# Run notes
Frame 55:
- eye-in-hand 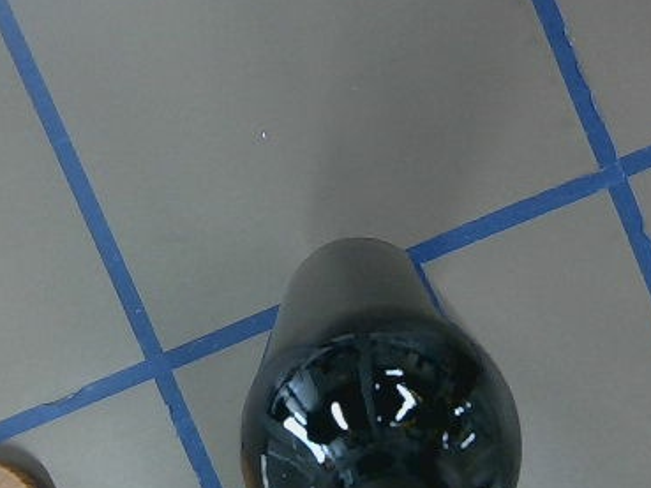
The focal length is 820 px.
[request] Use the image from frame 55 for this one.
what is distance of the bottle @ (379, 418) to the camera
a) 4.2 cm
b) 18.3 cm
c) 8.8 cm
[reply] b
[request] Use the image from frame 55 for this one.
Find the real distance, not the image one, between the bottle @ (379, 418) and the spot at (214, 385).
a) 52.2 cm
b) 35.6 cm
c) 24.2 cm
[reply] c
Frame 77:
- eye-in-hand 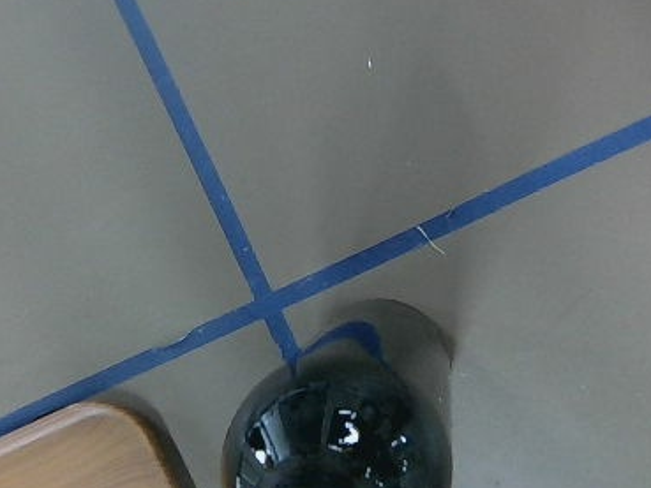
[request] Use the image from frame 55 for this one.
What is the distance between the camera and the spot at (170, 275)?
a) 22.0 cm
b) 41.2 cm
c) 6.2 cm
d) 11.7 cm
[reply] b
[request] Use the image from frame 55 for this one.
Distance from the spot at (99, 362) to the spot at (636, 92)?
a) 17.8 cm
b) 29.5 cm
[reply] b
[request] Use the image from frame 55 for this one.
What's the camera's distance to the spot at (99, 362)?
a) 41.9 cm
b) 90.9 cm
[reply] a
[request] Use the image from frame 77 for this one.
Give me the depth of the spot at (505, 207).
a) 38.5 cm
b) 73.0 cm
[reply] a
